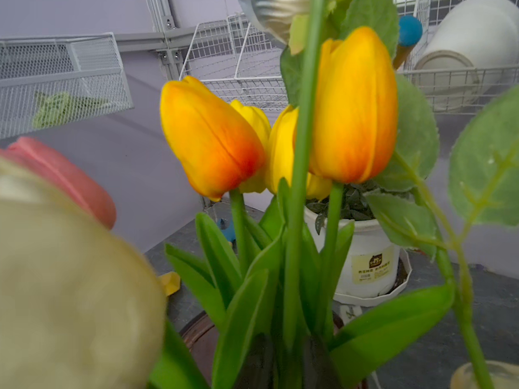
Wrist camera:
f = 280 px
**Question:** What is the projected distance from the fingertips to the long leaf near (379,335) along the approach direction? Roughly is fine.
**Answer:** 8 millimetres

**Question:** Where's the long leaf near (379,335) relative to the claw, left or right?
**Answer:** right

